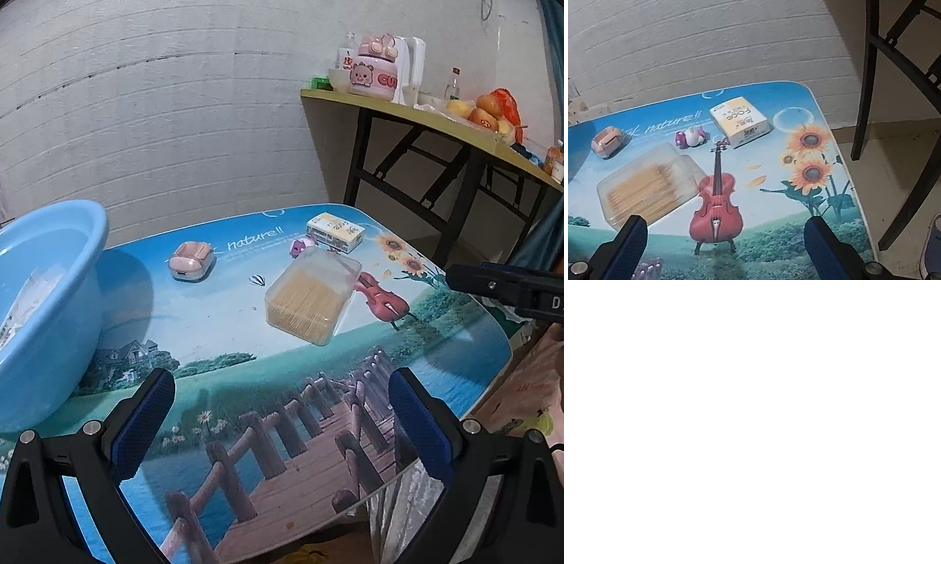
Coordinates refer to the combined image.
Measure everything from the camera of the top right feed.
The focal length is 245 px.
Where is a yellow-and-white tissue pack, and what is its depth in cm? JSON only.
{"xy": [741, 122], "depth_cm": 26.3}
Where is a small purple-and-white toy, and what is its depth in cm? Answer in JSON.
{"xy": [691, 139], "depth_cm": 27.5}
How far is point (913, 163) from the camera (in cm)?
79.1
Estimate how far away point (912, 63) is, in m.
0.38
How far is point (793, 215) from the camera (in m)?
0.19
